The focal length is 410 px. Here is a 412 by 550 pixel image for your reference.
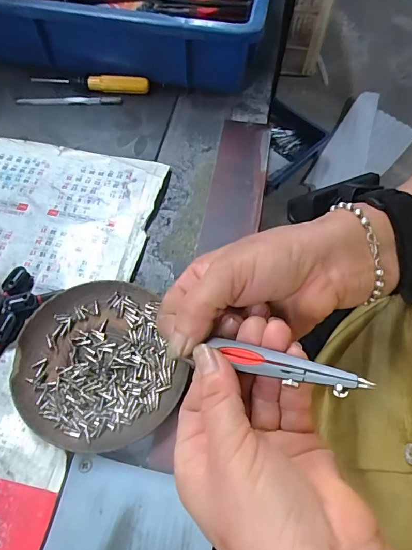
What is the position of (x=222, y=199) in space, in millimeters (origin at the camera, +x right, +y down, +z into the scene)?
(14, -68, 366)

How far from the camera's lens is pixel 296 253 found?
0.731ft

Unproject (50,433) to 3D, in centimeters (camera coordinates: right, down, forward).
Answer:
(-9.8, 9.9, 25.4)

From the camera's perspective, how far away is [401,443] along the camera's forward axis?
0.28 m

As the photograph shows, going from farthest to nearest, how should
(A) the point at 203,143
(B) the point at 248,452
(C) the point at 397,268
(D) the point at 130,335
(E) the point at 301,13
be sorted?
(E) the point at 301,13
(A) the point at 203,143
(D) the point at 130,335
(C) the point at 397,268
(B) the point at 248,452

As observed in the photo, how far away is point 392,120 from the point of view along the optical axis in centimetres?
136.2

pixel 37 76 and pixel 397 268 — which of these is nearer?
pixel 397 268

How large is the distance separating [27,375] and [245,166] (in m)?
0.26

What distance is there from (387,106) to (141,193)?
136.0 centimetres

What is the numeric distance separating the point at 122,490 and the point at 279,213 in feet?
3.49

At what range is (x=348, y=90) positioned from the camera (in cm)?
148.6

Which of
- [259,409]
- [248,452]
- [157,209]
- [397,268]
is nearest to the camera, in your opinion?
[248,452]

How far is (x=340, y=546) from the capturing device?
0.512 feet

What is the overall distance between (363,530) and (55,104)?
446mm

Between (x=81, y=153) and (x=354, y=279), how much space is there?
28.2 centimetres

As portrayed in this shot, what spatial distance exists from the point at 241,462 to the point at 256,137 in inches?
12.29

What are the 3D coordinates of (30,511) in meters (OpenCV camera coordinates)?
(-0.106, 0.142, 0.243)

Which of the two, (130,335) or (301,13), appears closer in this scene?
(130,335)

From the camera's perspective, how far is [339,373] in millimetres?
185

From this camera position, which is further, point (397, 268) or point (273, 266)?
point (397, 268)

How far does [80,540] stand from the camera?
0.23 m

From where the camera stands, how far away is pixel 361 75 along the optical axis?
4.892ft

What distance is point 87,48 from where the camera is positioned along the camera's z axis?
41.5cm
